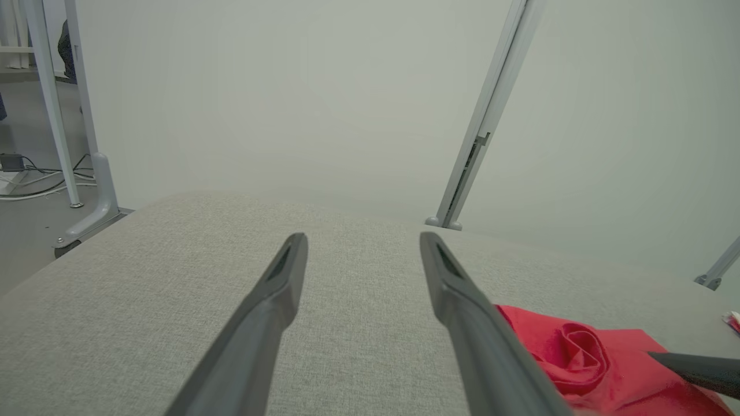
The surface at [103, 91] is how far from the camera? around 0.677m
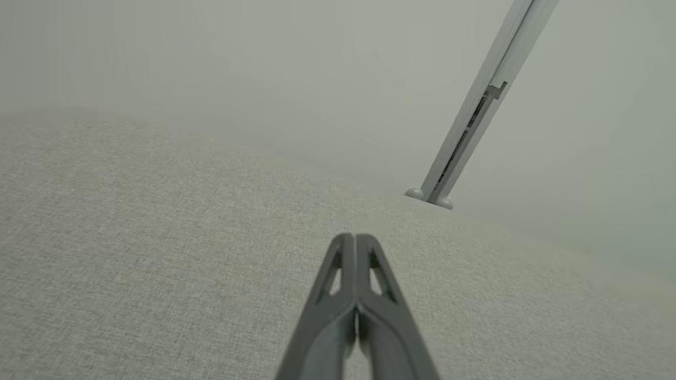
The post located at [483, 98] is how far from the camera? around 0.736m
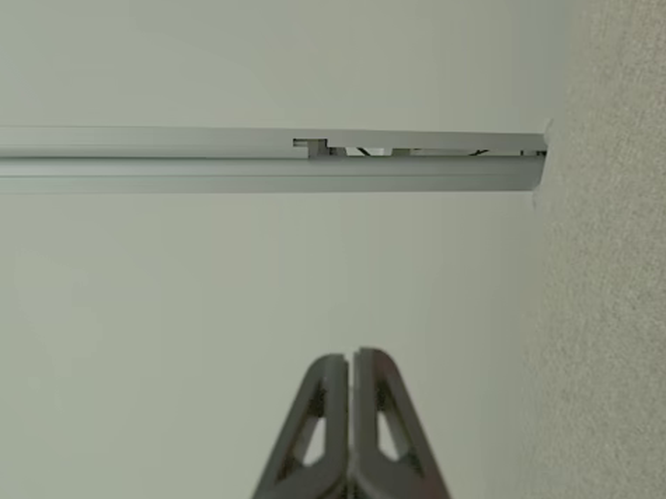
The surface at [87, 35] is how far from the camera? around 0.615m
